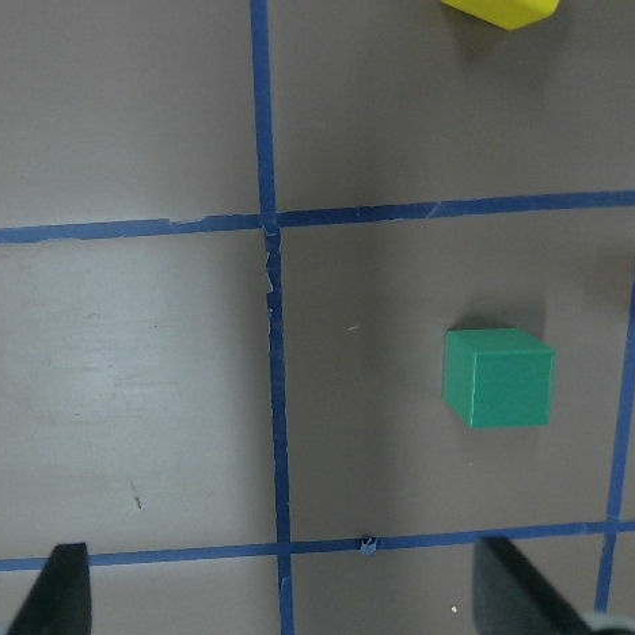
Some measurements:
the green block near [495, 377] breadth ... 7 centimeters
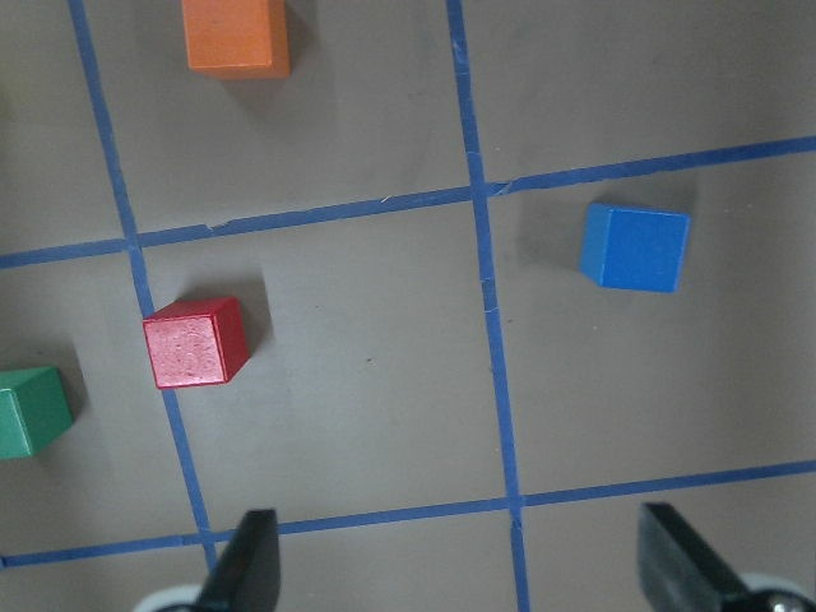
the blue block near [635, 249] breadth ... 7 centimeters
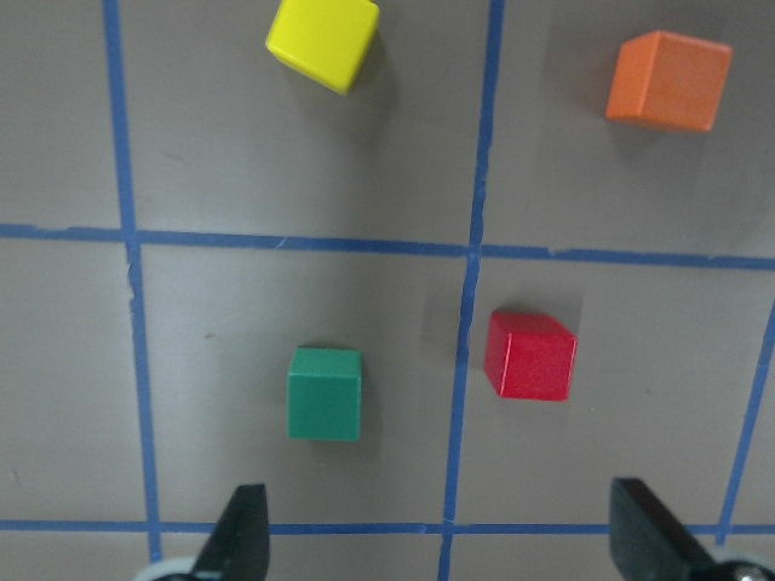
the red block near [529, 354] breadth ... 7 centimeters
